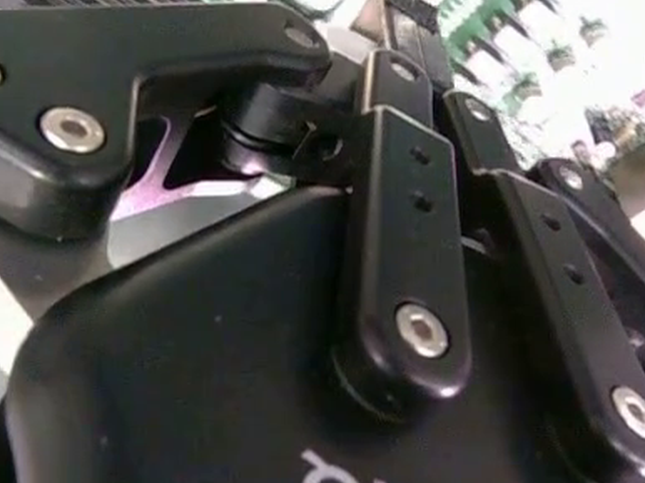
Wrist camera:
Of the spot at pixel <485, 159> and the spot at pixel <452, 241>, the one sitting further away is the spot at pixel <485, 159>.
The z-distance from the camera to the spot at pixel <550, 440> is 3 inches.
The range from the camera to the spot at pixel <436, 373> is 3 inches.
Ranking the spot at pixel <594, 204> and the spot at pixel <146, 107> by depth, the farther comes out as the spot at pixel <594, 204>.
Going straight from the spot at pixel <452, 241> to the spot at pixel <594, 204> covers 2 inches.
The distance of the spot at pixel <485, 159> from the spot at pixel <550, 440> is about 2 inches.
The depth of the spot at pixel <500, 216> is 4 inches.
